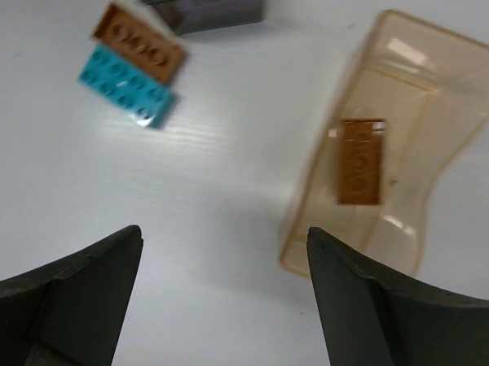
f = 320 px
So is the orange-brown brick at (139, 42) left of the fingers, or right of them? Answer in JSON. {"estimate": "left"}
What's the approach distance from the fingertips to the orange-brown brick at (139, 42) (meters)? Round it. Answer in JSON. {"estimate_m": 0.16}
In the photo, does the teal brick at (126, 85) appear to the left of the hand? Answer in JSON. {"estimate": true}
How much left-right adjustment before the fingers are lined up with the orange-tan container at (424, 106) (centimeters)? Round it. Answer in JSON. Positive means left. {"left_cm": -15}
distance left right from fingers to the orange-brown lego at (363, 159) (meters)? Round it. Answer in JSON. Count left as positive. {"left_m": -0.10}
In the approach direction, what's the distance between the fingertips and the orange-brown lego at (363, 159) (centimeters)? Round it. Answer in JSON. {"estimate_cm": 9}
